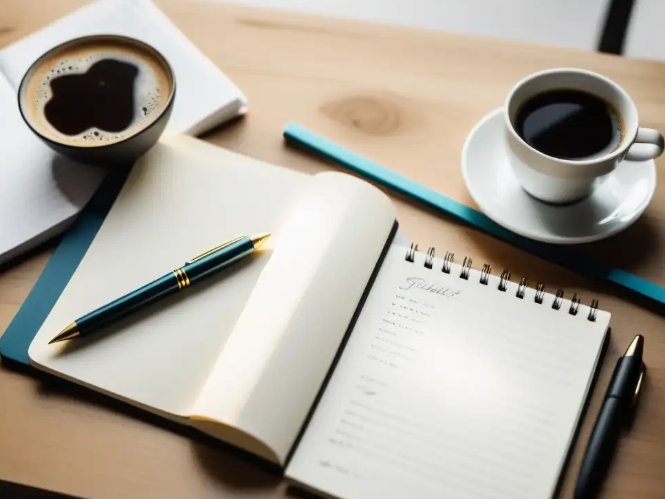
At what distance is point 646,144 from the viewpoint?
2.04 ft

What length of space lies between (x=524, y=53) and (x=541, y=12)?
42cm

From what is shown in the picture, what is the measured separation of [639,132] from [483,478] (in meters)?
0.32

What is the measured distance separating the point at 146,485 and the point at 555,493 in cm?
30

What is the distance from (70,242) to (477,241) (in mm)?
367

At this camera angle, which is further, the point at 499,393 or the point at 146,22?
the point at 146,22

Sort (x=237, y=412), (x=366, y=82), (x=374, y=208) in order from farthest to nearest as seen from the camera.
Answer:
1. (x=366, y=82)
2. (x=374, y=208)
3. (x=237, y=412)

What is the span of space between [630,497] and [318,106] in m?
0.46

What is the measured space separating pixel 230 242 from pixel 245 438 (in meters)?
0.17

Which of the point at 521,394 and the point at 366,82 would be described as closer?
the point at 521,394

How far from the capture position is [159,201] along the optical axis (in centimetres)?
65

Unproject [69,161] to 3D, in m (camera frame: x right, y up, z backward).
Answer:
(-0.25, 0.08, -0.68)

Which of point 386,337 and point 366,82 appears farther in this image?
point 366,82

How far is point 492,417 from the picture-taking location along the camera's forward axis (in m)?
0.53

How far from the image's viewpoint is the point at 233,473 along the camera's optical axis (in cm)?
53

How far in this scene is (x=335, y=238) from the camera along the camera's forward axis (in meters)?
0.59

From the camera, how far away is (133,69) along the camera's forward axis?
67cm

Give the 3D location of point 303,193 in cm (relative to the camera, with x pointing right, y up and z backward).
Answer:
(-3, 5, -64)

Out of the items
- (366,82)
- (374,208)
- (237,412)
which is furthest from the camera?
(366,82)

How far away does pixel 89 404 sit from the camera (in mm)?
559

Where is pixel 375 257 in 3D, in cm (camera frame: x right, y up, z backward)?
(4, -1, -60)

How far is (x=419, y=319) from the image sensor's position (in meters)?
0.58

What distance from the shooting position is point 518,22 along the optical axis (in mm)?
1144
